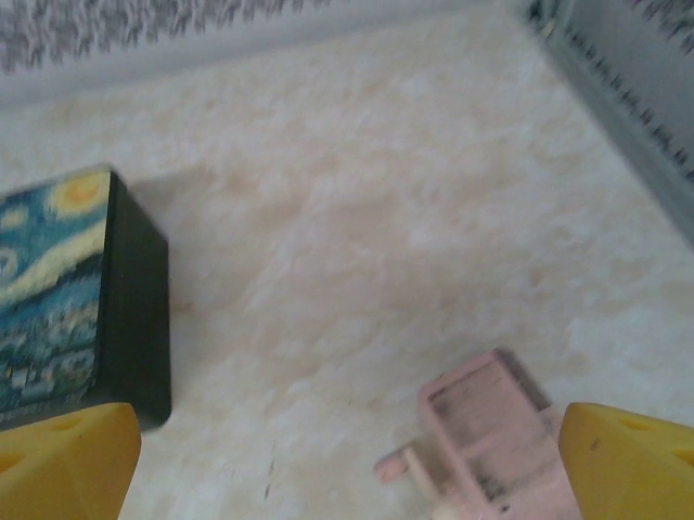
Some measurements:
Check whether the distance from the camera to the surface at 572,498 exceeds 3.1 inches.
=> yes
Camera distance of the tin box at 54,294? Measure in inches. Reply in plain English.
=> The tin box at 54,294 has a depth from the camera of 10.0 inches.
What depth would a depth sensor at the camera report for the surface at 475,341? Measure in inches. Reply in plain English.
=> Measured from the camera, the surface at 475,341 is 11.5 inches away.
